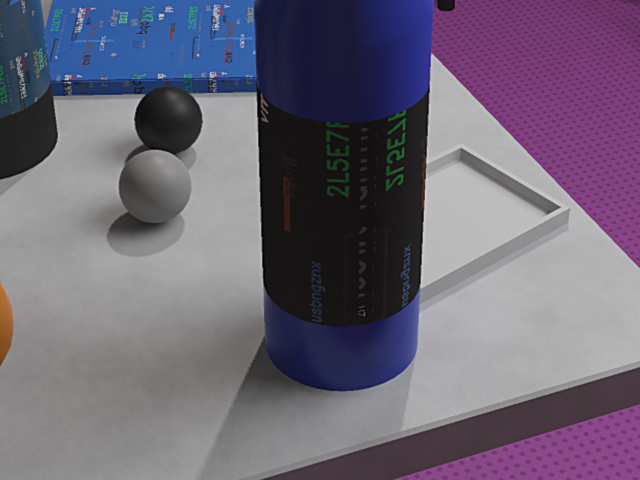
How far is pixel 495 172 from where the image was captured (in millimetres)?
846

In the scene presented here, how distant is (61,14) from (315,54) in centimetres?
43.4

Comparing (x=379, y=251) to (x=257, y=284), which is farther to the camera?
(x=257, y=284)

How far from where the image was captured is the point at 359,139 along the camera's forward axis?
0.625m

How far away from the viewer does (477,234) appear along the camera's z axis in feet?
2.641

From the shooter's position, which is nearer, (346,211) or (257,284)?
(346,211)

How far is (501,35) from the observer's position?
2.293 m

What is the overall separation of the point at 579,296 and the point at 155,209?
229 millimetres

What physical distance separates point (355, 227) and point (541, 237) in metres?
0.188

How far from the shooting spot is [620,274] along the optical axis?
2.562 ft

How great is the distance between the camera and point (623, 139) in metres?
2.052

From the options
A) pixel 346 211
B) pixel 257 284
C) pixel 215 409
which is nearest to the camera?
pixel 346 211

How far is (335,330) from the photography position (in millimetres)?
686

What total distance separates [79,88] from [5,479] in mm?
332

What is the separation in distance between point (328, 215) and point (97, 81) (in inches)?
12.73

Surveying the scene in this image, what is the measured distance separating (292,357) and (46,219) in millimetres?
193

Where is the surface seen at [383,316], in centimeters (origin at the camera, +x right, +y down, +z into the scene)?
(2.9, 3.5, 68.7)

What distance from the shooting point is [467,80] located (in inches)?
85.94

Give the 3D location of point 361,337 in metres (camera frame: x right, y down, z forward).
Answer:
(0.019, 0.045, 0.690)

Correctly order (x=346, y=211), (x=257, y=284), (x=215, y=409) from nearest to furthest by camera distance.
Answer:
1. (x=346, y=211)
2. (x=215, y=409)
3. (x=257, y=284)

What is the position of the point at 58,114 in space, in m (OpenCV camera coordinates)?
(-0.160, -0.077, 0.912)

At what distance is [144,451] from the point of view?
0.676 m

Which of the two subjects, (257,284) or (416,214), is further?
(257,284)
